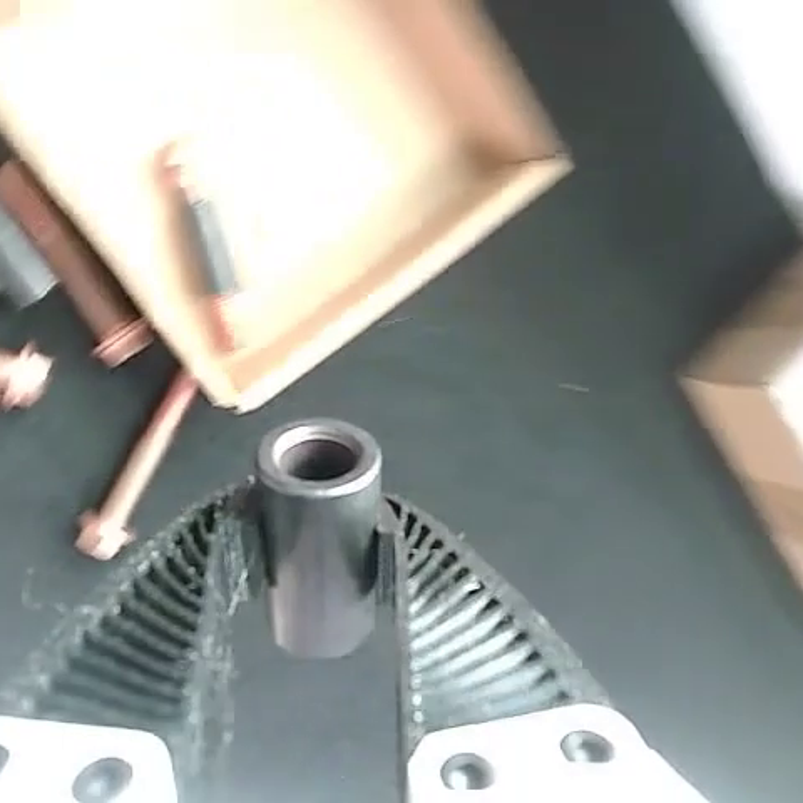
Would you mind estimating how wide the dark sleeve is, in inches? -> 0.7 inches
I need the length of the dark sleeve. (in inches) -> 1.7 inches
